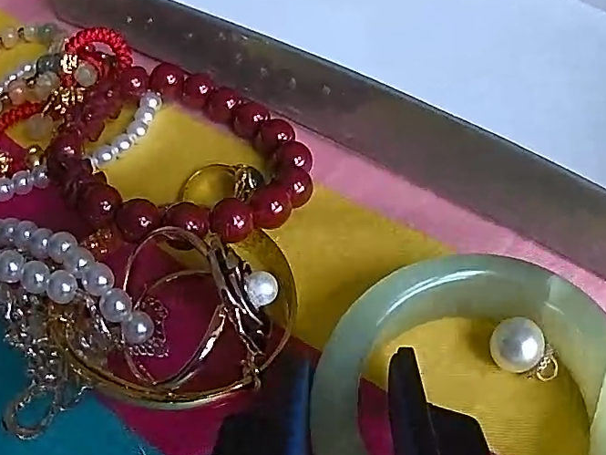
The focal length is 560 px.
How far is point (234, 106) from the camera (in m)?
0.174
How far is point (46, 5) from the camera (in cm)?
22.6
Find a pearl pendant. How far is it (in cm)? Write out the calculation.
Location: (519, 346)
Endpoints: (518, 316), (518, 373)
Span in pixels = 373 - 316 = 57 px
Actual span ≈ 1.3 cm
Depth = focal length × actual span / span in pixels = 560 × 1.3 / 57 = 12.8 cm
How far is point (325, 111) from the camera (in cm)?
16.5
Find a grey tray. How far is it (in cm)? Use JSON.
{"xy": [519, 67], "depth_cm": 20.5}
